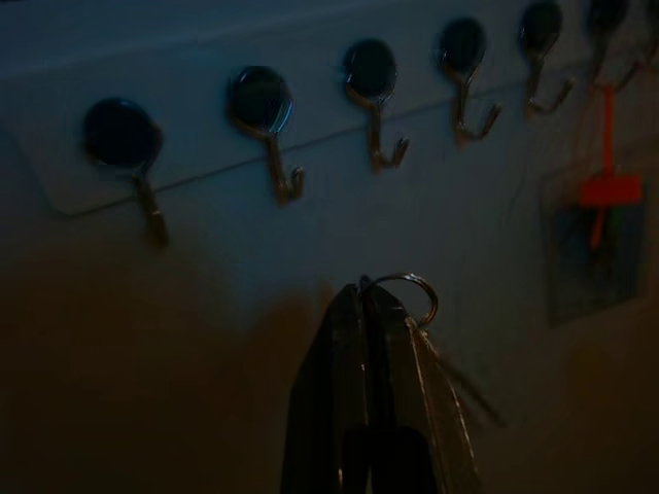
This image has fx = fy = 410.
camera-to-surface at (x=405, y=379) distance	0.074 metres
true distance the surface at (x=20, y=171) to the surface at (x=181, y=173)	0.040 metres
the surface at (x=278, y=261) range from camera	0.143 metres
